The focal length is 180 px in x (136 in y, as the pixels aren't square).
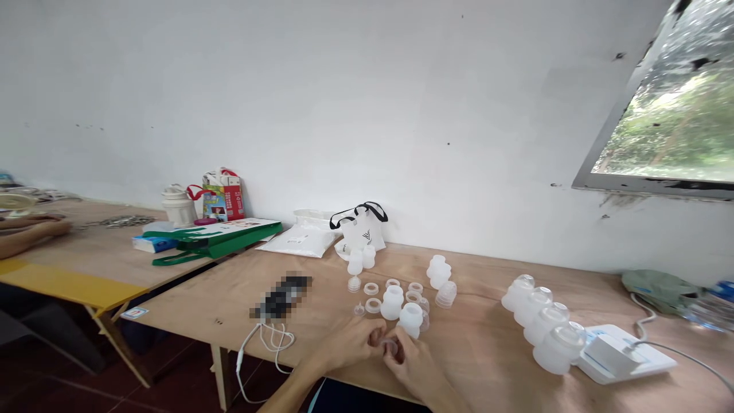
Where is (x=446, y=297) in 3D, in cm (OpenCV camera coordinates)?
(20.4, 32.3, 50.2)

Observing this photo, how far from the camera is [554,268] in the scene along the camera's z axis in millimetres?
757

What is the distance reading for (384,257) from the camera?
29.19 inches

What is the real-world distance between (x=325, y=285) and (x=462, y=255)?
23.76 inches

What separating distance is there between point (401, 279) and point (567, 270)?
0.712 meters

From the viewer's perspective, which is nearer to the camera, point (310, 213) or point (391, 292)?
point (391, 292)

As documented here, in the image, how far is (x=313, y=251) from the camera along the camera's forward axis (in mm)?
690

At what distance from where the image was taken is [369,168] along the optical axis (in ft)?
2.606

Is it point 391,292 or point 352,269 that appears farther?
point 352,269

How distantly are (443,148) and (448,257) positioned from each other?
596 millimetres

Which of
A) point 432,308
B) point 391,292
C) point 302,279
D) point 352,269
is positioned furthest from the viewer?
point 352,269

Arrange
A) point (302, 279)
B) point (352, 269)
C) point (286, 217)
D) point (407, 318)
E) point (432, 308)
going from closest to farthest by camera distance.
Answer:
point (407, 318)
point (432, 308)
point (302, 279)
point (352, 269)
point (286, 217)

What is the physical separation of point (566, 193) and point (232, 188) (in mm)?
1447

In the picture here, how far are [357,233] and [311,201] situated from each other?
42.3 cm

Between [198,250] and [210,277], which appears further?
[198,250]

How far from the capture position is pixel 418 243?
86.0 cm

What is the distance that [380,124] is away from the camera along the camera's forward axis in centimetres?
71.0

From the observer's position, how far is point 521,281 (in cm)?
49.5

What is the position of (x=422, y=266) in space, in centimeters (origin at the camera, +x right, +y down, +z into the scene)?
(19.1, 29.1, 69.6)

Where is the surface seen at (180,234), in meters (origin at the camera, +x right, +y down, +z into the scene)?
(-0.675, 0.123, 0.645)

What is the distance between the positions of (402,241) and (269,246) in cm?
57.0

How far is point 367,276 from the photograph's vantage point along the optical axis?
24.01 inches

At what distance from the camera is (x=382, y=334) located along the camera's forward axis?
36.5 centimetres
